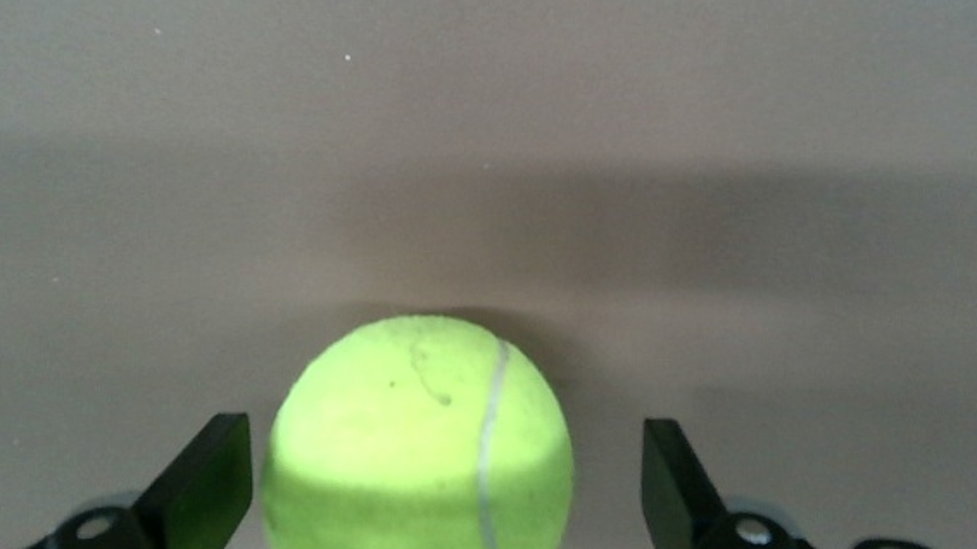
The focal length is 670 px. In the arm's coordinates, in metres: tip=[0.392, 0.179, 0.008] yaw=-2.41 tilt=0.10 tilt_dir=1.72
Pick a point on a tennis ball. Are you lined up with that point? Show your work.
Tennis ball: pixel (418, 458)
Going straight down, the gripper lands at: (452, 434)
Error right in the picture ≈ -0.002 m
Error up in the picture ≈ 0.014 m (measured parallel to the ground, though from here the point appears below the landing spot)
Picture right, in the arm's axes = (cos(yaw), sin(yaw)) = (cos(-2.41), sin(-2.41)) = (-0.744, -0.668)
Picture up, in the arm's axes = (-sin(yaw), cos(yaw)) = (0.668, -0.744)
Move = error right × picture right + error up × picture up = -0.002 × (-0.744, -0.668) + 0.014 × (0.668, -0.744) = (0.011, -0.009) m
New position = tip + move = (0.392, 0.179) + (0.011, -0.009) = (0.403, 0.170) m
Distance to move = √(0.011² + (-0.009)²) = 0.014 m
Lined up (within 0.02 m)? 0.014 < 0.02, so yes
